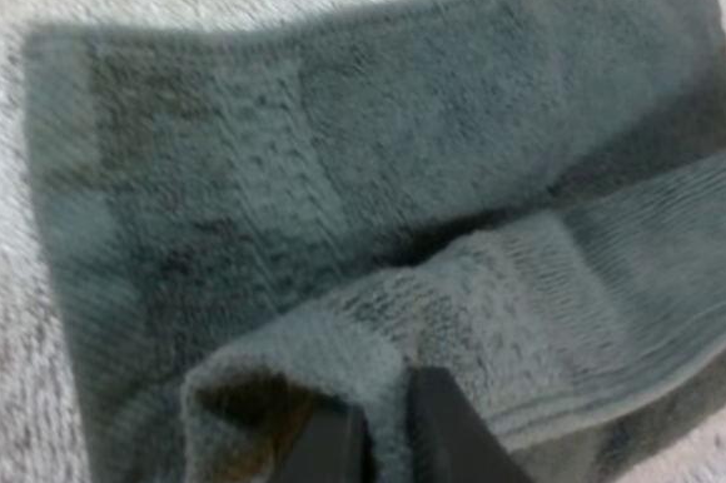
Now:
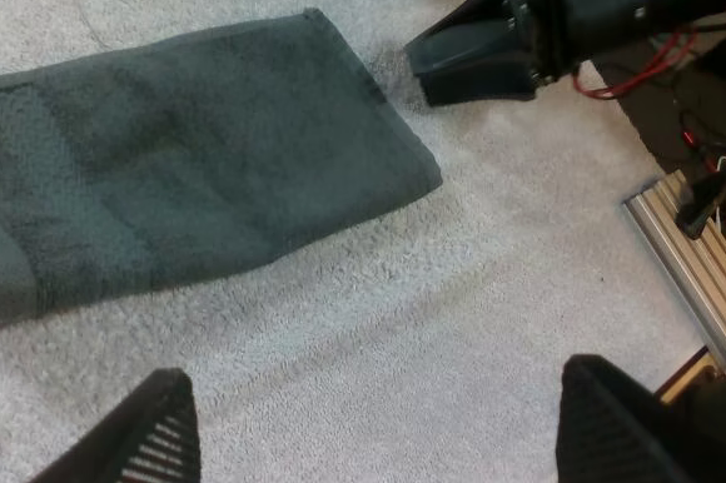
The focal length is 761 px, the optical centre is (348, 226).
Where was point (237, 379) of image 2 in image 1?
out of view
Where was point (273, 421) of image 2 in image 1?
out of view
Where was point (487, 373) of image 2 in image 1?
out of view
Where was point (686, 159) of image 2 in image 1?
out of view
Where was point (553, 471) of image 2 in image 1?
out of view
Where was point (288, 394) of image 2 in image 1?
out of view
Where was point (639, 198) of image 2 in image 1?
out of view
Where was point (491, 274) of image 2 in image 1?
out of view
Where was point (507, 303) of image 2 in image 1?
out of view
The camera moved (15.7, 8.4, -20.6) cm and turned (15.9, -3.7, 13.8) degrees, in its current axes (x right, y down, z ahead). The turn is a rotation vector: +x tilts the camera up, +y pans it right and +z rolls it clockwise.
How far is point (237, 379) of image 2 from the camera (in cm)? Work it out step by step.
Same point in image 1: out of view, so can't triangulate
Estimated depth: about 38.1 cm
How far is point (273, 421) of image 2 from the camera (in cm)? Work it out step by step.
Same point in image 1: out of view, so can't triangulate
Estimated depth: about 38.3 cm
